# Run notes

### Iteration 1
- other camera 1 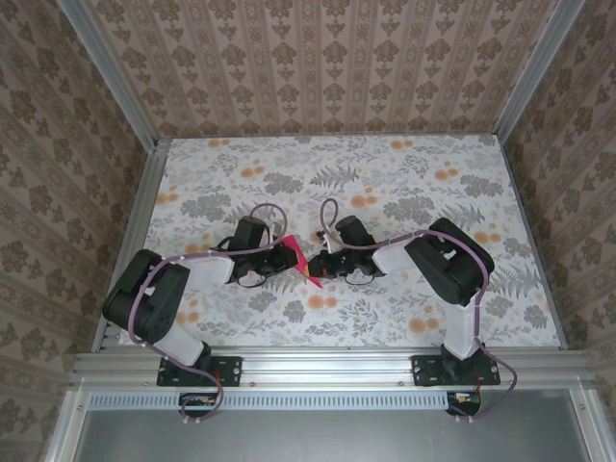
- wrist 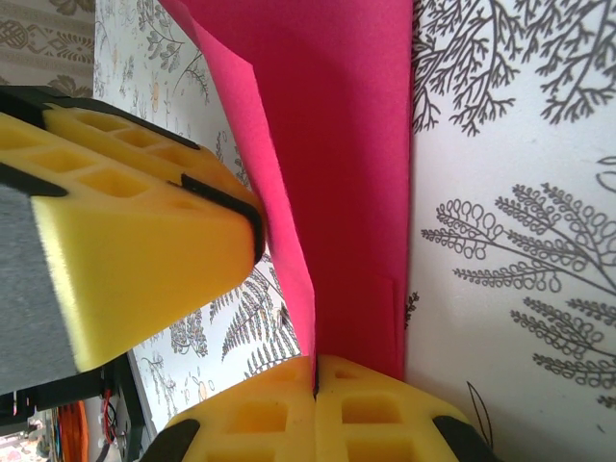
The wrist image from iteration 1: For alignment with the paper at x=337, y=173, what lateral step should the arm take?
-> 0.005 meters right

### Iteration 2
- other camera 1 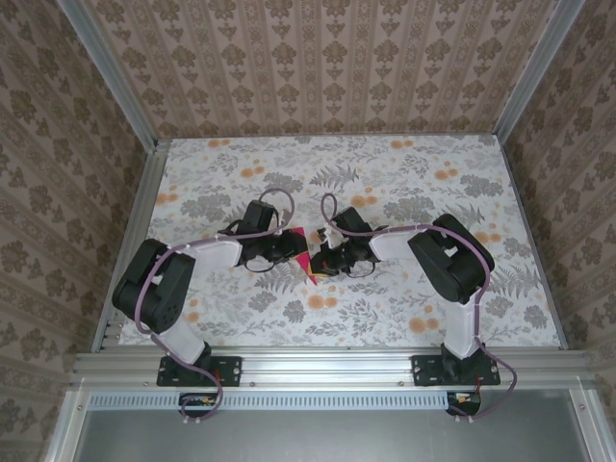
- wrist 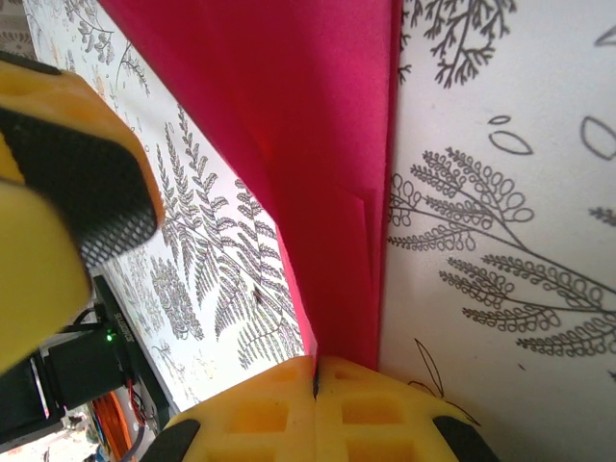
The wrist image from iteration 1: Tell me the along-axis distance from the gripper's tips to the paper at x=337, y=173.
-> 0.014 meters
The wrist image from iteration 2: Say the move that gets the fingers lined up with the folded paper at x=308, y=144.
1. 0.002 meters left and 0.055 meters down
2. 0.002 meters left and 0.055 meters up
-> 2.
